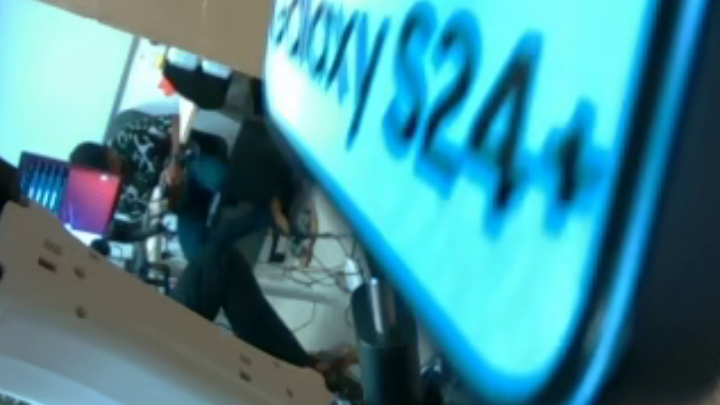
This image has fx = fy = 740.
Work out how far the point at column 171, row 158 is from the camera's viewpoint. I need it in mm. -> 2804 mm
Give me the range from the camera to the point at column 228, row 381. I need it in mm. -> 340 mm
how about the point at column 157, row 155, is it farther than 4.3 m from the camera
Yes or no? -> No
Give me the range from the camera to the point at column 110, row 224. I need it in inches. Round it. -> 96 in
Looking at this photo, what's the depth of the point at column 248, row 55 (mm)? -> 825 mm
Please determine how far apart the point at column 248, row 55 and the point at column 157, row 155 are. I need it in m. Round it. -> 2.13 m
